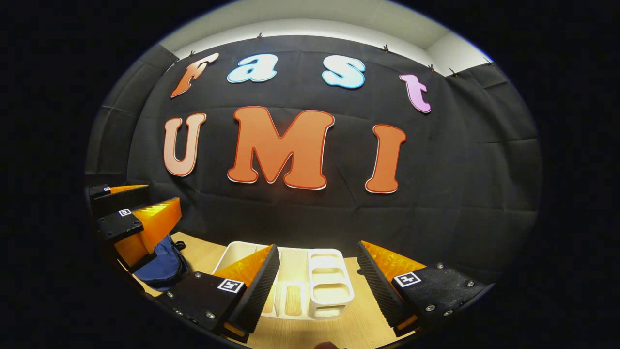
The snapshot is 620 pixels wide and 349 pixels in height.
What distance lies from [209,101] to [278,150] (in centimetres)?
41.2

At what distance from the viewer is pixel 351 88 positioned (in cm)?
50.3

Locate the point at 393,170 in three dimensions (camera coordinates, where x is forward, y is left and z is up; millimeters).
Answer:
(558, -323, 35)

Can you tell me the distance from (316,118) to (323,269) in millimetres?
535

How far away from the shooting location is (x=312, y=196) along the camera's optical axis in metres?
0.56

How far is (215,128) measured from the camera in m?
0.48

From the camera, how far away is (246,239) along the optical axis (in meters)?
0.59

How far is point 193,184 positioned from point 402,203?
91.2 centimetres

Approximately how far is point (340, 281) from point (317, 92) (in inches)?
26.71

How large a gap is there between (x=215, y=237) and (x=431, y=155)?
1.11 meters

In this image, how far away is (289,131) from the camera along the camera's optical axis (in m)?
0.50

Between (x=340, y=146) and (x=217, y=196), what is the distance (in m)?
0.52

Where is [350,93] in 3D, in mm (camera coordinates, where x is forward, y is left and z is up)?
(504, -149, 371)

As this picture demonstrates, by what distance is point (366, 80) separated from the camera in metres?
0.50

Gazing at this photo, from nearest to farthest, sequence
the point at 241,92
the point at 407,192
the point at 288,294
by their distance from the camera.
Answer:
the point at 288,294 < the point at 241,92 < the point at 407,192

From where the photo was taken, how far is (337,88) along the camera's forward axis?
1.637 feet

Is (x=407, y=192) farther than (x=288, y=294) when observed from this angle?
Yes

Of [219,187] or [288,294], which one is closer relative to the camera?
[288,294]

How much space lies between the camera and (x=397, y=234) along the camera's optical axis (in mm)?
622

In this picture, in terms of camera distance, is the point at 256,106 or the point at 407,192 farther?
the point at 407,192

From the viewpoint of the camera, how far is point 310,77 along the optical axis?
488 mm

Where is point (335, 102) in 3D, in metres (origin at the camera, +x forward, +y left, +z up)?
(0.505, -0.088, 0.318)

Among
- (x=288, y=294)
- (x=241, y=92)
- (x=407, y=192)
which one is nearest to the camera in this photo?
(x=288, y=294)
